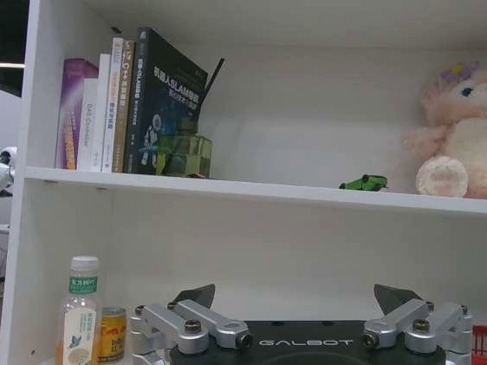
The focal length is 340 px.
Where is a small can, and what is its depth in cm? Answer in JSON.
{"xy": [113, 321], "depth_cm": 62.7}
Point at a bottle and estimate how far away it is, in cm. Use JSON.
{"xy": [81, 307], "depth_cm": 54.1}
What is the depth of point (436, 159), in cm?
50.4
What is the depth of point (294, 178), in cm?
72.6
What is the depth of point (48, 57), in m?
0.571
